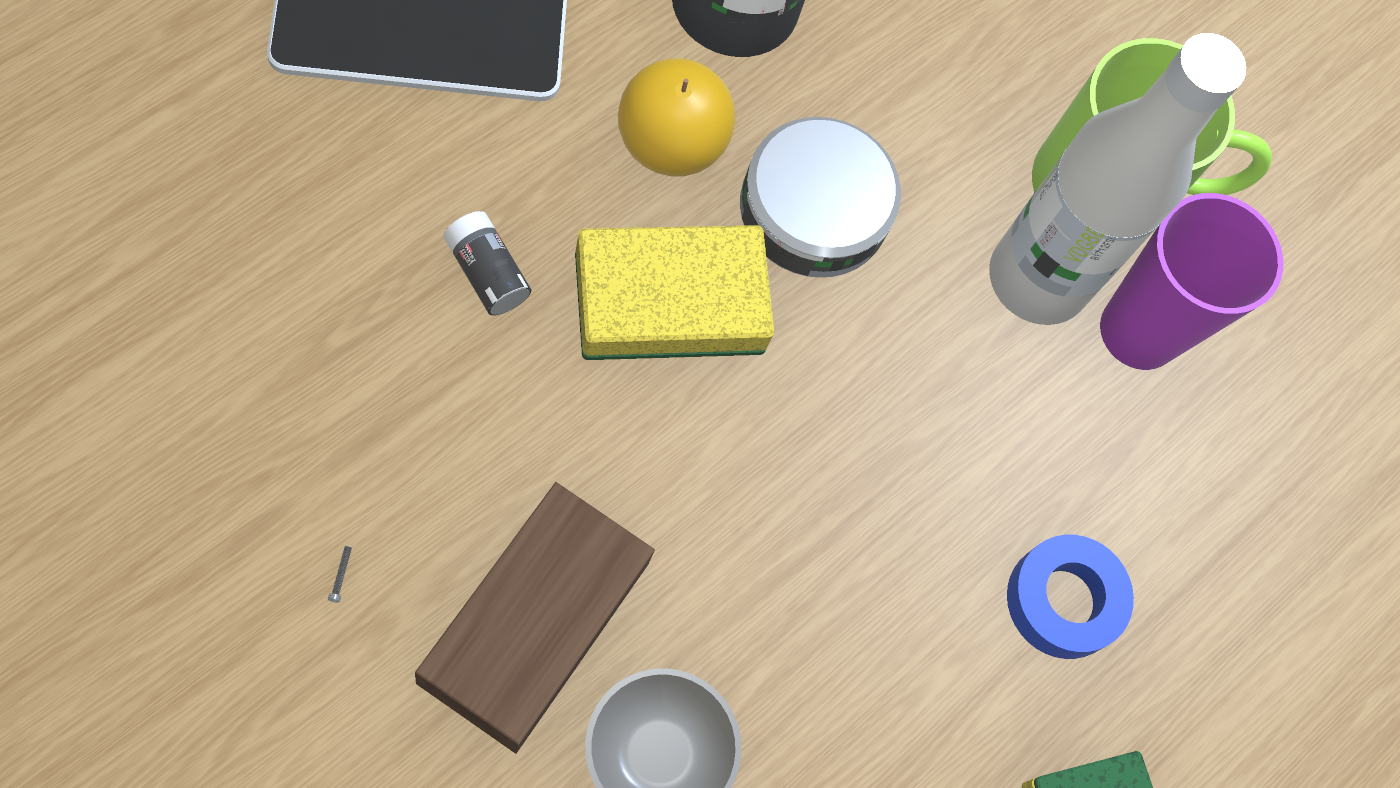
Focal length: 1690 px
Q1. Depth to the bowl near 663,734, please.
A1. 832 mm.

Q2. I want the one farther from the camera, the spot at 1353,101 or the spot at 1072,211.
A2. The spot at 1353,101 is deeper.

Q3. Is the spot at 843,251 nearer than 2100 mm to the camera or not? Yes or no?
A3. yes

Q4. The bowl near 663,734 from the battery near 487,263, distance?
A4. The distance is about 258 mm.

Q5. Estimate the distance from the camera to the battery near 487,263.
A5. About 880 mm.

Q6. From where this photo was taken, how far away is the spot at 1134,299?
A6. Its depth is about 887 mm.

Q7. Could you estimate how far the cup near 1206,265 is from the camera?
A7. Estimated at 908 mm.

